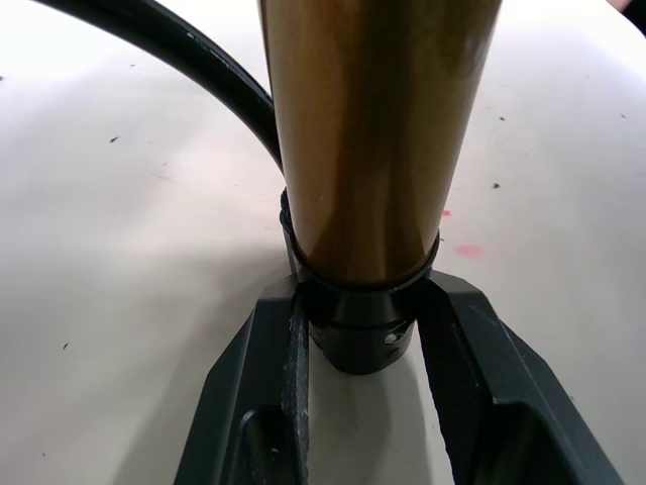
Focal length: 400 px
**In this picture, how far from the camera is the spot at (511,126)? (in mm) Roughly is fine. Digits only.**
179

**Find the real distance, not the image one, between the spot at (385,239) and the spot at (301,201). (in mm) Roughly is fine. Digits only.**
15

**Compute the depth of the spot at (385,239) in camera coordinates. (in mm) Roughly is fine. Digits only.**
65

